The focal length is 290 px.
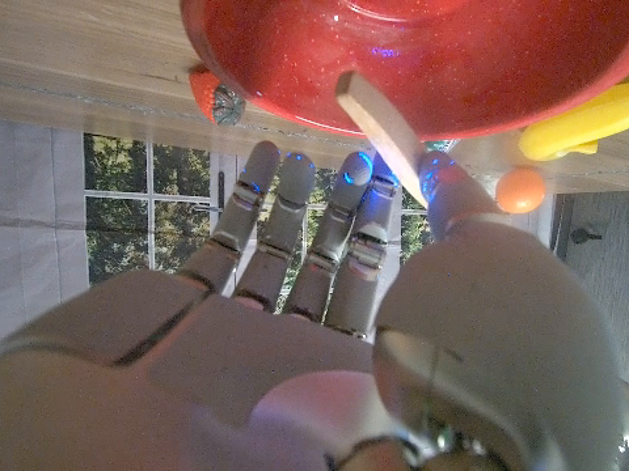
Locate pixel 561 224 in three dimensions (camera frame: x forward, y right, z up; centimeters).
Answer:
(168.0, 153.8, 6.5)

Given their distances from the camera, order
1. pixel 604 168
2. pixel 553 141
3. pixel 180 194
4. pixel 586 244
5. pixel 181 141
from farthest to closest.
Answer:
pixel 586 244
pixel 180 194
pixel 181 141
pixel 604 168
pixel 553 141

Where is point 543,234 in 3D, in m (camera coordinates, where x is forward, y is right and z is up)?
(0.824, 0.695, 0.002)

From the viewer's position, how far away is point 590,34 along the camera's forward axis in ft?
0.337

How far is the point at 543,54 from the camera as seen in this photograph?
0.127m

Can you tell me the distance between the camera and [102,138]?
0.639 m

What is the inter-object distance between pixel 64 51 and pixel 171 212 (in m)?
0.419

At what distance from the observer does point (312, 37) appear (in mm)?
169

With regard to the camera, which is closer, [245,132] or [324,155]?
[245,132]

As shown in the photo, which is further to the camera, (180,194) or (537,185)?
(180,194)

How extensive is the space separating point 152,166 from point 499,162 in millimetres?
674

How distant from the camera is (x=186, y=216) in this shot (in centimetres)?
67.6

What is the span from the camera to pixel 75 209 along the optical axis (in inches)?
25.18

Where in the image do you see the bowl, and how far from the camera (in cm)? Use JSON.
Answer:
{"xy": [444, 59], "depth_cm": 16.9}

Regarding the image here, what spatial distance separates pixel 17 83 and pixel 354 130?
16.15 inches

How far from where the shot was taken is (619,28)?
88 mm

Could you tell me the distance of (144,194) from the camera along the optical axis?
0.659 metres

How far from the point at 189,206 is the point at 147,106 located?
29.9cm
